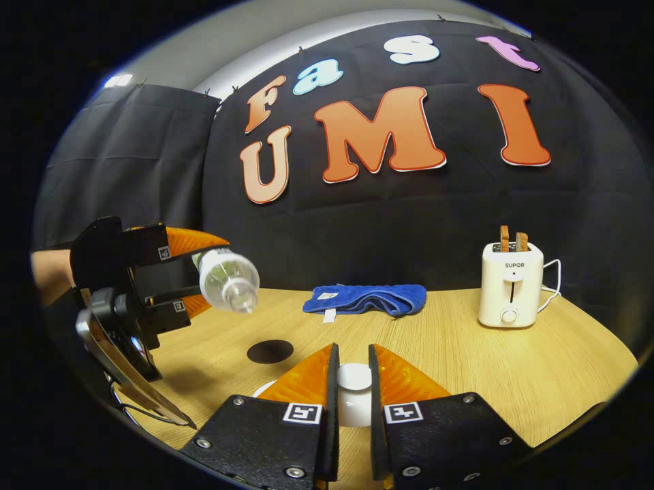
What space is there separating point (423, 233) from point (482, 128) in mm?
353

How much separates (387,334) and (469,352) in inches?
6.19

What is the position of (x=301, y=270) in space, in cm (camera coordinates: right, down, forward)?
(-8.6, 9.6, 71.4)

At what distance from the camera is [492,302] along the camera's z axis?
261 mm

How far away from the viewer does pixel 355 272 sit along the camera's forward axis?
612mm

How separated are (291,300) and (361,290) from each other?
0.223 meters

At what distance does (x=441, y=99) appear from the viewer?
1.253 feet

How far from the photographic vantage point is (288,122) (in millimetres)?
676

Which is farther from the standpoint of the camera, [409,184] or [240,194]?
[240,194]

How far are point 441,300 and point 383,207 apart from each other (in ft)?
0.988

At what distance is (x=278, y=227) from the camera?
2.406 ft

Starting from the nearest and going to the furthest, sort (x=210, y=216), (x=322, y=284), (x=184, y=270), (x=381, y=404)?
(x=381, y=404) < (x=322, y=284) < (x=184, y=270) < (x=210, y=216)

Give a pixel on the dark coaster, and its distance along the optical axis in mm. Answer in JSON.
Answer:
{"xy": [270, 351], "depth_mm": 349}

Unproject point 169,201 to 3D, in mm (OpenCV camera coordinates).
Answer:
(-787, -244, 841)

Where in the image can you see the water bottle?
(227, 278)

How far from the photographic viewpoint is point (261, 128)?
76.2 centimetres

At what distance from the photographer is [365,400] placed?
82 mm

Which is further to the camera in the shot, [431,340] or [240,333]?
[240,333]

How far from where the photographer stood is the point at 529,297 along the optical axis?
0.213m

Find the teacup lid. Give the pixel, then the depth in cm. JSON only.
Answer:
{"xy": [354, 378], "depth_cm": 10.1}
